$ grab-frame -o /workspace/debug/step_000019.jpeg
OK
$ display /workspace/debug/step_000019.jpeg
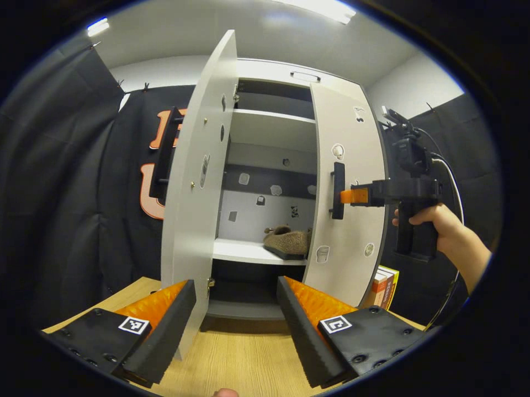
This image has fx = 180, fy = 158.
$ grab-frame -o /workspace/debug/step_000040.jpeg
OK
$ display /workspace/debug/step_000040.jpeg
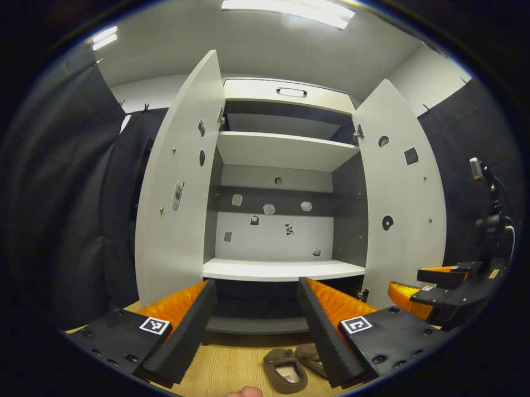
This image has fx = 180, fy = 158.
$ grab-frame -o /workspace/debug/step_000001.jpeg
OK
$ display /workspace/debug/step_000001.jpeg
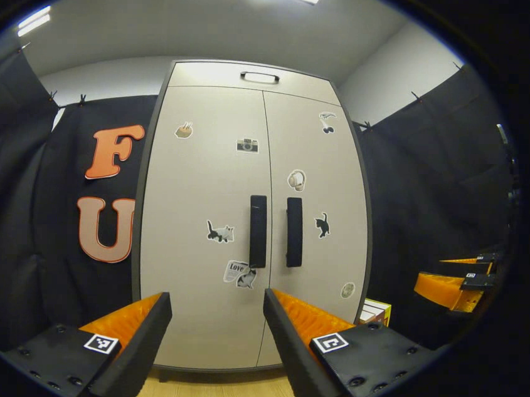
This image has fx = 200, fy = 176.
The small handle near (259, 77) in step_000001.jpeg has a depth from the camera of 20 inches.
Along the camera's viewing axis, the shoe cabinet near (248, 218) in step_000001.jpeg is 15 inches out.
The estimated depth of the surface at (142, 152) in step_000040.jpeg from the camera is 35 inches.
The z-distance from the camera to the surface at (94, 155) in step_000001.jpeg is 27 inches.
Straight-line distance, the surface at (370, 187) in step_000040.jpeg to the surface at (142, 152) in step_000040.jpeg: 47 inches.
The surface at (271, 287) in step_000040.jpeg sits 27 inches from the camera.
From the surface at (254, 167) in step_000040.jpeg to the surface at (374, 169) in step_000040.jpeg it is 20 inches.
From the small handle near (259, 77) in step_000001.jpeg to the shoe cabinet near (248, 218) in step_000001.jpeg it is 19 inches.
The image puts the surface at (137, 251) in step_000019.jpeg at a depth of 31 inches.
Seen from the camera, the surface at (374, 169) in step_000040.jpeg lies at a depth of 18 inches.
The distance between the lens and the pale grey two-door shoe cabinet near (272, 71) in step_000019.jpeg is 19 inches.
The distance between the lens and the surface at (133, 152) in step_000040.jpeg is 34 inches.
